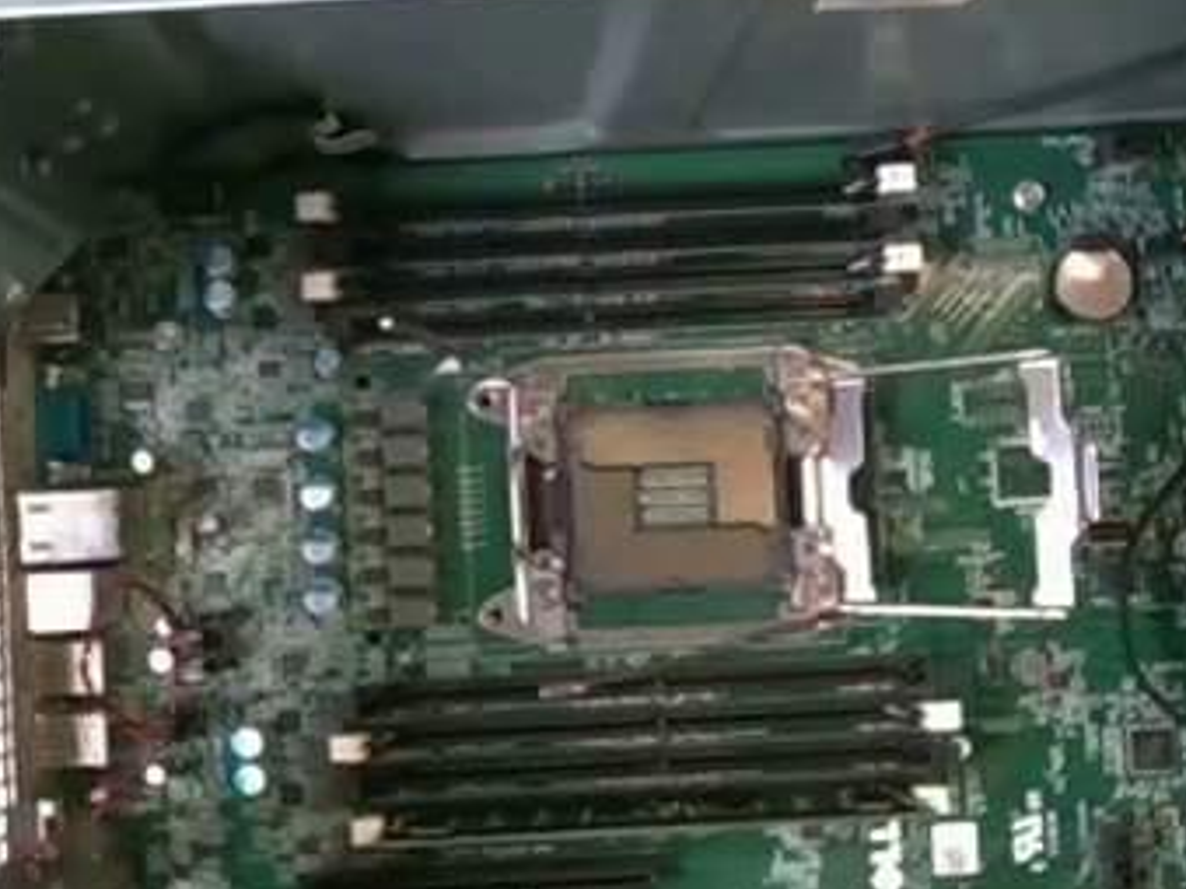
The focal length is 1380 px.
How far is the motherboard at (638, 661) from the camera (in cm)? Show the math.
Real size ≈ 27.7 cm
Opposite edges: (29, 680), (1120, 647)
Size in pixels = √((1120 - 29)² + (680 - 647)²) = 1091 px
Distance from the camera = focal length · real size / size in pixels = 1380 · 27.7 / 1091 = 35.0 cm
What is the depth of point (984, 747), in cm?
35.3
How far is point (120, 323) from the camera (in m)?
0.361
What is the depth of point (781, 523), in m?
0.354
